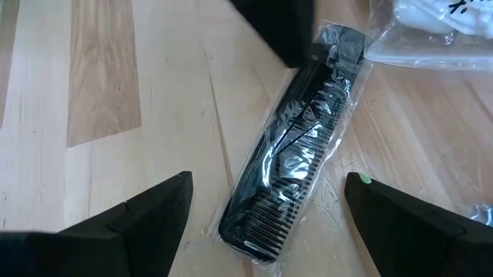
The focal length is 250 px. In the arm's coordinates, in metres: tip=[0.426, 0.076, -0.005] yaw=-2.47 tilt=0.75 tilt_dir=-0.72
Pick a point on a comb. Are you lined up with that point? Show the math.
Comb: pixel (267, 201)
Spot straight below the gripper: (272, 184)
Offset right in the picture: about -0.002 m
Offset up in the picture: about -0.007 m
Picture right, in the arm's axes = (cos(yaw), sin(yaw)) = (cos(-2.47), sin(-2.47)) = (-0.783, -0.622)
Picture up, in the arm's axes = (-sin(yaw), cos(yaw)) = (0.622, -0.783)
Move = offset right * picture right + offset up * picture up = -0.002 * (-0.783, -0.622) + (-0.007) * (0.622, -0.783) = (-0.003, 0.007) m
Target = tip + move = (0.426, 0.076) + (-0.003, 0.007) = (0.423, 0.083) m
Distance to move = sqrt((-0.003)^2 + 0.007^2) = 0.008 m
Lined up (within 0.02 m)? 0.008 < 0.02, so yes
